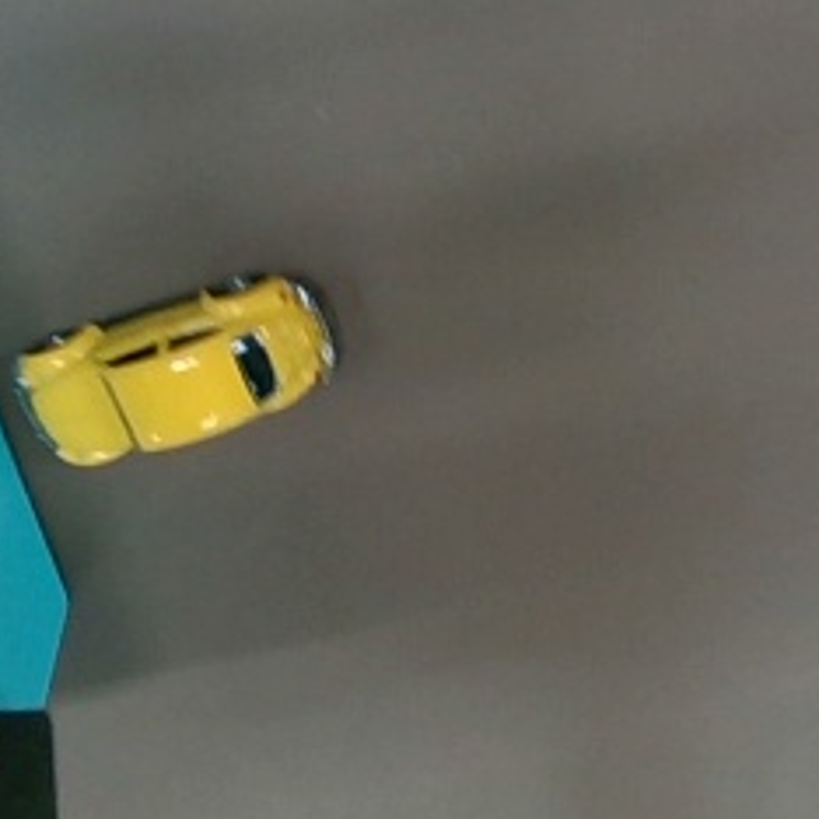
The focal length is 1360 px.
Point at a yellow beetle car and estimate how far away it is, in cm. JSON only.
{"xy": [229, 355], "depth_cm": 46.4}
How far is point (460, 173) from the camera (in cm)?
48.3
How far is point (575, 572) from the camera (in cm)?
54.8
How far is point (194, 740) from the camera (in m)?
0.560
